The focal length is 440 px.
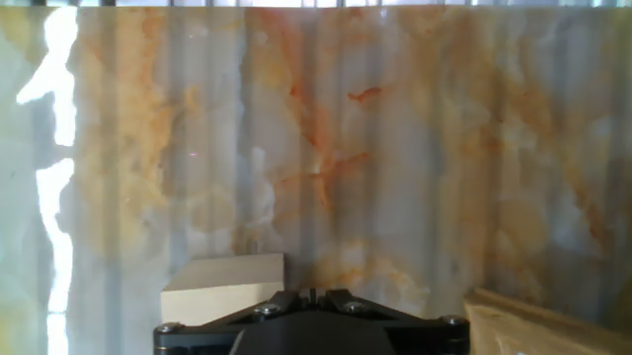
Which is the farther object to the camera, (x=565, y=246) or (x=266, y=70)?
(x=565, y=246)

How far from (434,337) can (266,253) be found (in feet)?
0.574

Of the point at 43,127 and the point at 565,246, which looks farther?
the point at 565,246

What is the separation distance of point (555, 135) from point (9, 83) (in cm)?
33.5

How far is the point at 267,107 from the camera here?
0.898ft

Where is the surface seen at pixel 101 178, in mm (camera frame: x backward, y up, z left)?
(-270, -3, 131)

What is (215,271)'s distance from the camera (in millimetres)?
240

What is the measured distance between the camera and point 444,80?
279mm

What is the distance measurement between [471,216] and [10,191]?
28.4 centimetres

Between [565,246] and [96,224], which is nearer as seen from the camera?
[96,224]

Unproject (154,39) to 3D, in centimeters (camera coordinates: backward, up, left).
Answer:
(-26.7, 8.0, 9.8)

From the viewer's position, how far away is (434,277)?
0.289 meters

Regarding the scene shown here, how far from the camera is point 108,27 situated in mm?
265

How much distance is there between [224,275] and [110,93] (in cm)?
13.1

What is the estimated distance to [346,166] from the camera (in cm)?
28.0

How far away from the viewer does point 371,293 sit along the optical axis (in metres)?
0.287

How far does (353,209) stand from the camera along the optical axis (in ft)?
0.926

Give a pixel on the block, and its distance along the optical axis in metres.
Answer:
(226, 286), 0.214 metres
